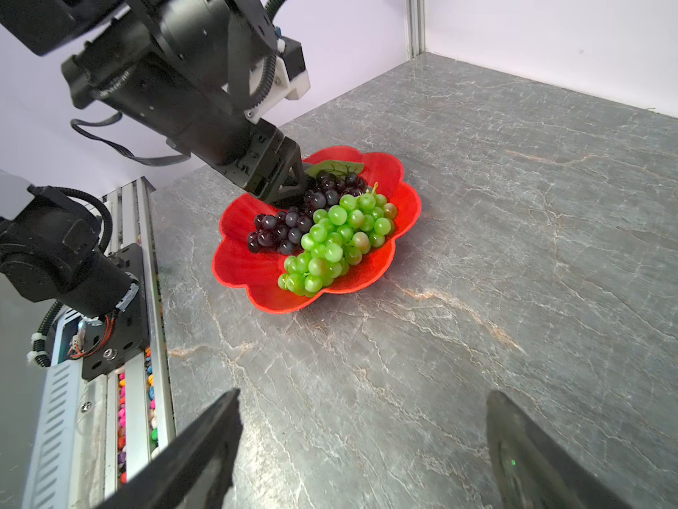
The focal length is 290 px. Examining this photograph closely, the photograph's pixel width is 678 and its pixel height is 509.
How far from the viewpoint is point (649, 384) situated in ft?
0.666

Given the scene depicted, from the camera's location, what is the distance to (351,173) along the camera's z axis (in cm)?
37.5

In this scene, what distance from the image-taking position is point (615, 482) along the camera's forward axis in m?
0.181

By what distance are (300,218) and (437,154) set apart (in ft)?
0.800

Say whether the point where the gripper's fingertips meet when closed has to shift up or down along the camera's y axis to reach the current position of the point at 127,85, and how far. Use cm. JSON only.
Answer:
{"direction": "up", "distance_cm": 15.3}

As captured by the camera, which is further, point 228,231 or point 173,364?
point 228,231

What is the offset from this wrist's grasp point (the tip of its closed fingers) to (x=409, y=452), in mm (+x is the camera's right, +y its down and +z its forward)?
(50, 98, 129)

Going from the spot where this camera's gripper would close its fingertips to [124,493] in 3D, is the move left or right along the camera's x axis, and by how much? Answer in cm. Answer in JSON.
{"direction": "left", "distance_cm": 4.9}

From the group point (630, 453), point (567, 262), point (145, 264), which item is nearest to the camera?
point (630, 453)

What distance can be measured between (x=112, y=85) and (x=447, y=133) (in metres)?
0.433

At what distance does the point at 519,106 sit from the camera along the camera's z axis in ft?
1.488

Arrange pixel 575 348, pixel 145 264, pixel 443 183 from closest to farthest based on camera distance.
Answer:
pixel 575 348, pixel 443 183, pixel 145 264

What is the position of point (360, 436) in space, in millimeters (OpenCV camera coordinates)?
(19, 141, 241)

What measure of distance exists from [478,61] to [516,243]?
50.2cm

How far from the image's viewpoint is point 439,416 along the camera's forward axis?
232 millimetres

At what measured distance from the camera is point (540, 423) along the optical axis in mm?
210

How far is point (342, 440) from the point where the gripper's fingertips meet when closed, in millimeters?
176

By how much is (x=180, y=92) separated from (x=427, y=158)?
33.7 centimetres

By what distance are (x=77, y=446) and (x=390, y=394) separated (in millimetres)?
311

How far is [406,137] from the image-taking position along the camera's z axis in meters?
0.484

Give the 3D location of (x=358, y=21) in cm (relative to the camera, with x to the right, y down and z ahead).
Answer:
(4.7, -51.1, 64.8)

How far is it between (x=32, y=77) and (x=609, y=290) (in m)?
0.853

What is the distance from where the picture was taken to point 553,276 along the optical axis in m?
0.272

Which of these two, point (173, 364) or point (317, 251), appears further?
point (173, 364)

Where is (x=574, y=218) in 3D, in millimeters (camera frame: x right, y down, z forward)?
(269, -38, 302)

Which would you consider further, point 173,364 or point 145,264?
point 145,264

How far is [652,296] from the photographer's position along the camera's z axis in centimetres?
23.6
